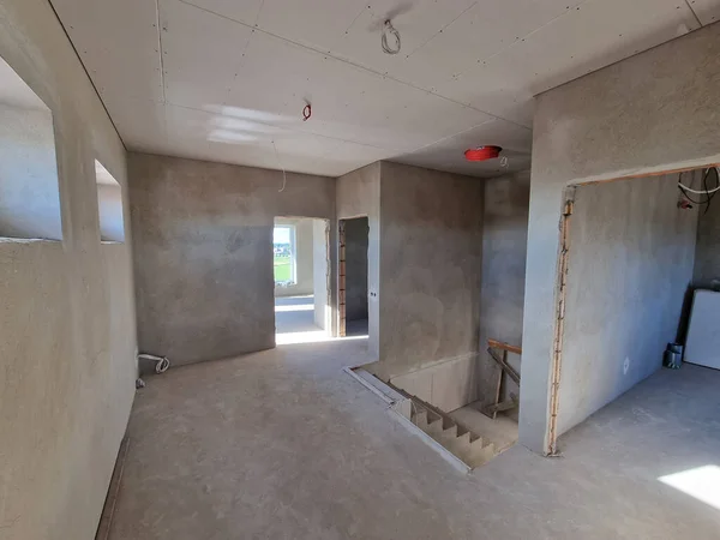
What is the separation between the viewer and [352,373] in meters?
3.60

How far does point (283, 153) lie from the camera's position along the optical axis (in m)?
3.43

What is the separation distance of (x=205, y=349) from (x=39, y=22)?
136 inches

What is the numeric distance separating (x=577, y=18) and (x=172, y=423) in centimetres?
380

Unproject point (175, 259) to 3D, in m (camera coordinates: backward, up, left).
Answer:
(-3.67, 0.12, 2.24)

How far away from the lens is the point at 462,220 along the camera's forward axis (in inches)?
186

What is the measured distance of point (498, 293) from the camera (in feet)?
16.1

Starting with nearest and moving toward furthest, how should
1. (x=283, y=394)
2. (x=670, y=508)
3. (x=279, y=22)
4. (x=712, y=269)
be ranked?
(x=279, y=22), (x=670, y=508), (x=283, y=394), (x=712, y=269)

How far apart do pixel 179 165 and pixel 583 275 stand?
4.29 meters

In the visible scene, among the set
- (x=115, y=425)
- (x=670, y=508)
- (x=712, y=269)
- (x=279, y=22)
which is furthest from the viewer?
(x=712, y=269)

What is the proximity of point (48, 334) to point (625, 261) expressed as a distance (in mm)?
3917

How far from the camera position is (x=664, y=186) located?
317 centimetres

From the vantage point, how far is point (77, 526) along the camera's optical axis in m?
1.30

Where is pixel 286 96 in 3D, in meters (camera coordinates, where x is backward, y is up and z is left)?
(-2.11, 1.21, 0.52)

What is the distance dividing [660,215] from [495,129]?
212 cm

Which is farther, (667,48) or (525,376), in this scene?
(525,376)

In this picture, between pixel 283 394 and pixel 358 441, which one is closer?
pixel 358 441

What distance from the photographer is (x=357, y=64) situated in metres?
1.74

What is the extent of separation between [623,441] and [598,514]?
3.02 feet

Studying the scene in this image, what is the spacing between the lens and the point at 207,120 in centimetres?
255

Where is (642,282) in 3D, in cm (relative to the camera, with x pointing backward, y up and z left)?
(-305, -13, -285)

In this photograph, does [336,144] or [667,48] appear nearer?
[667,48]

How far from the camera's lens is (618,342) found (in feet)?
9.27
